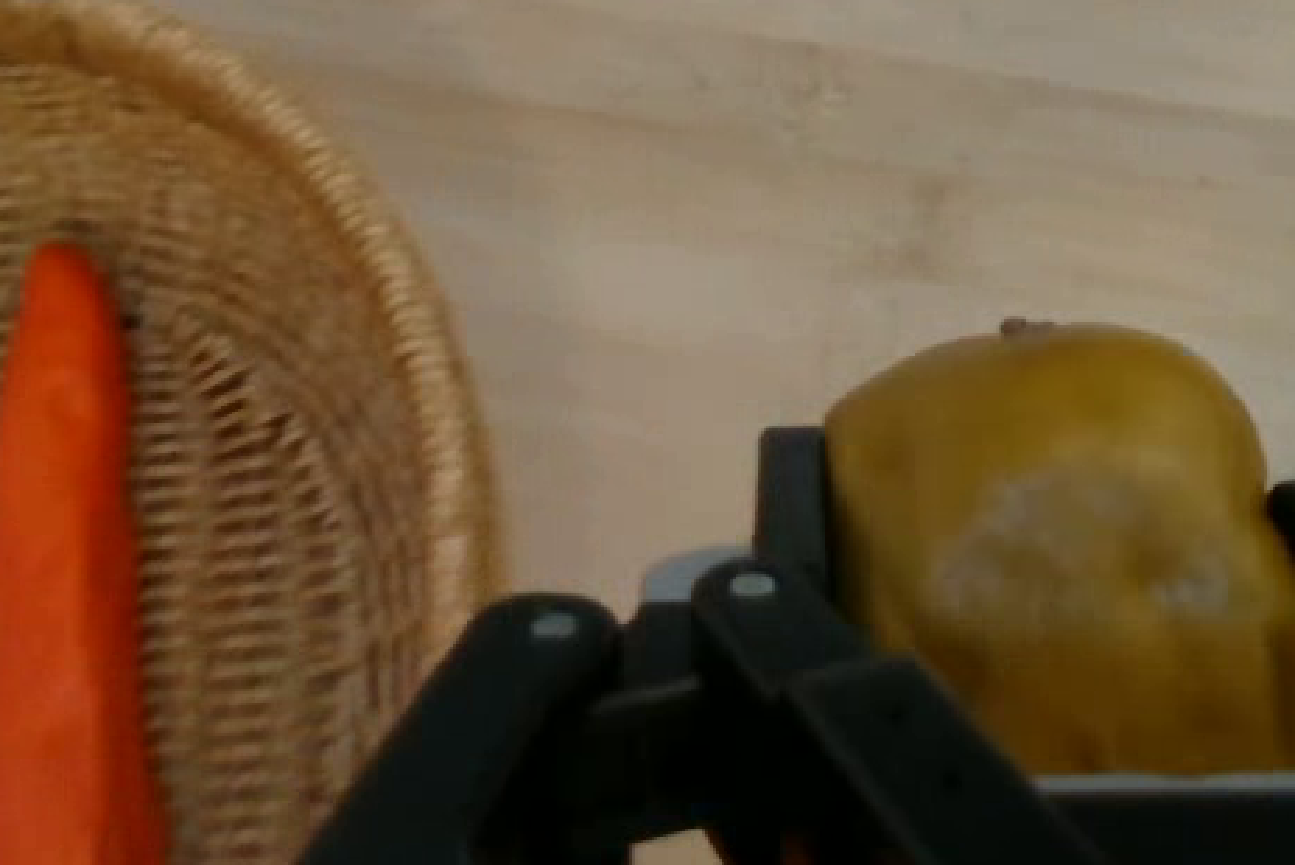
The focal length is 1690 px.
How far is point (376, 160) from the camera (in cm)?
38.6
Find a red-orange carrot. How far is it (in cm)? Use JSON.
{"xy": [54, 586], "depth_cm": 32.7}
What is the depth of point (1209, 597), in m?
0.149
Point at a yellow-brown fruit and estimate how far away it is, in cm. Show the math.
Position in the image: (1075, 547)
Edge pixels: (844, 577), (1275, 534)
Apparent size = sqrt((1275 - 844)**2 + (577 - 534)**2) = 433 px
Actual size ~ 4.1 cm
Distance from the camera = focal length * actual size / apparent size = 1690 * 4.1 / 433 = 16.0 cm
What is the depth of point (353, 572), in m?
0.333
